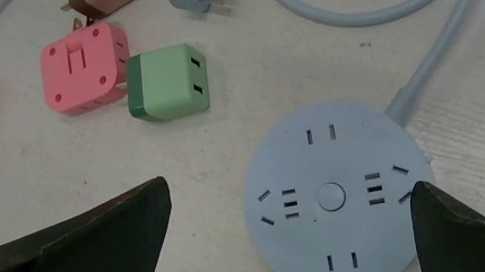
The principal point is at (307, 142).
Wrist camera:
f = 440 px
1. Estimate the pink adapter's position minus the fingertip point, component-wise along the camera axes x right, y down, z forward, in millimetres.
(-151, -71, 163)
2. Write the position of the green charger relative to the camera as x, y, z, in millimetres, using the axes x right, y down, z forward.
(-86, -32, 271)
